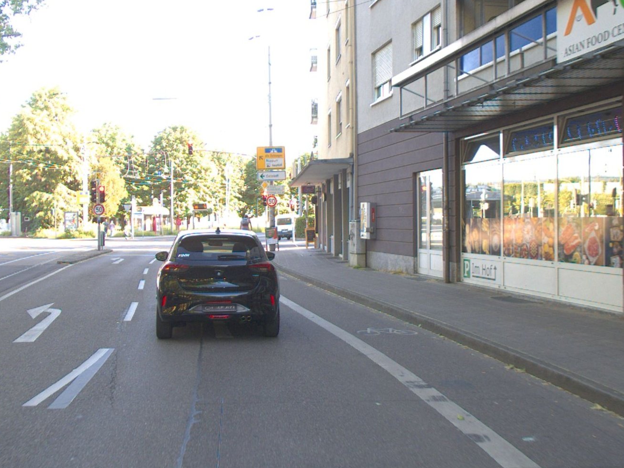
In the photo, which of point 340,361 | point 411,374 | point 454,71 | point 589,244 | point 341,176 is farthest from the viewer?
point 341,176

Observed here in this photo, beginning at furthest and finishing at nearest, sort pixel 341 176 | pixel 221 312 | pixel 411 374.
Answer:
pixel 341 176 → pixel 221 312 → pixel 411 374

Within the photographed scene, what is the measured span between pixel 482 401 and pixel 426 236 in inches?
474

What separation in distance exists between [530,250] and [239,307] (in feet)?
20.6

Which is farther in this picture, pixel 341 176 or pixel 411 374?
pixel 341 176

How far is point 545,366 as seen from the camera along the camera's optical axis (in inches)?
315

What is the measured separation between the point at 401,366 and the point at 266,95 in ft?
112

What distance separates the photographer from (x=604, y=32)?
29.8 feet

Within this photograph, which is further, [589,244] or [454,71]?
[454,71]

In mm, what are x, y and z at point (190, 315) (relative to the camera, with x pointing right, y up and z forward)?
(-1560, -999, 9882)

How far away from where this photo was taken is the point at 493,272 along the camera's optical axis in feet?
49.8

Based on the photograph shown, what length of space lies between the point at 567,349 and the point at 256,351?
3.61 metres

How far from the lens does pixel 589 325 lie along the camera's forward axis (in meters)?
10.1

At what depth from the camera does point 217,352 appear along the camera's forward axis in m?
9.34

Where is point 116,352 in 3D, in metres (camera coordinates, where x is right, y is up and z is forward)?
(-2.35, -1.37, 9.24)

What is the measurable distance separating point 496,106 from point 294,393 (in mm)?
7460

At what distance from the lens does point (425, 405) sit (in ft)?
21.9

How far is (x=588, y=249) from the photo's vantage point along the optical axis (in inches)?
471

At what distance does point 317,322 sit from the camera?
1232cm

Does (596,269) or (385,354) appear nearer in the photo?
(385,354)

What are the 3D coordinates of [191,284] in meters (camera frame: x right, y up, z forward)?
(-1.54, -0.61, 9.76)

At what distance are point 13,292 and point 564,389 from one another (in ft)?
44.0

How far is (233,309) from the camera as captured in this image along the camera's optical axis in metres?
9.71
